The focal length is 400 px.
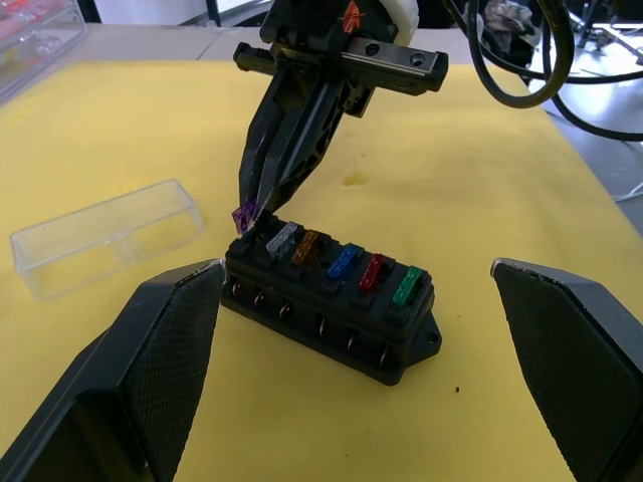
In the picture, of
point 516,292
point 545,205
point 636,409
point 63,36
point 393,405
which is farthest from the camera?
point 63,36

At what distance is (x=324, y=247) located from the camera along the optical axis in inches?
6.96

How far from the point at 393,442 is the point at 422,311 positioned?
50 millimetres

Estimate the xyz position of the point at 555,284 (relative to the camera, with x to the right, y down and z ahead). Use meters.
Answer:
(0.046, 0.009, 0.077)

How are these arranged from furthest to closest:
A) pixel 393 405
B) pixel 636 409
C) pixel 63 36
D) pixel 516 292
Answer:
pixel 63 36 > pixel 393 405 > pixel 516 292 > pixel 636 409

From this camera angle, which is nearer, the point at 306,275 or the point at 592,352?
the point at 592,352

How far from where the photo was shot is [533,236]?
0.227 meters

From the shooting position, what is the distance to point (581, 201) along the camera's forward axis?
0.254 m

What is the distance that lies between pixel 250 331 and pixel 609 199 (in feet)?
0.800

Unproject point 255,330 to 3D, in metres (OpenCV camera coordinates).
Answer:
(-0.029, 0.042, 0.181)

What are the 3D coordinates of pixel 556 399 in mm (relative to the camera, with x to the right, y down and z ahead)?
(46, 31, 75)

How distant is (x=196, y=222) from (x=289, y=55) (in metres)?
0.109

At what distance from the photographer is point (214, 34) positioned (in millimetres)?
614

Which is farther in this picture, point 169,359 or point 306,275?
point 306,275

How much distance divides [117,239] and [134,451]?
0.606ft

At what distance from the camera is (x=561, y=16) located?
132 millimetres

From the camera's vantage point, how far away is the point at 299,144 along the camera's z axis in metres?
0.173

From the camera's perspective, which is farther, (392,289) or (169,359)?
(392,289)

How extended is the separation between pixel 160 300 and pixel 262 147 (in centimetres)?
11.9

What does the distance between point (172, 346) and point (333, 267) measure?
0.321ft

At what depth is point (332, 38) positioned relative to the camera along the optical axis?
16.1 centimetres

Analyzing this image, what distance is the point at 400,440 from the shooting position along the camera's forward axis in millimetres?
142

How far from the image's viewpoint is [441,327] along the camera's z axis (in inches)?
7.10
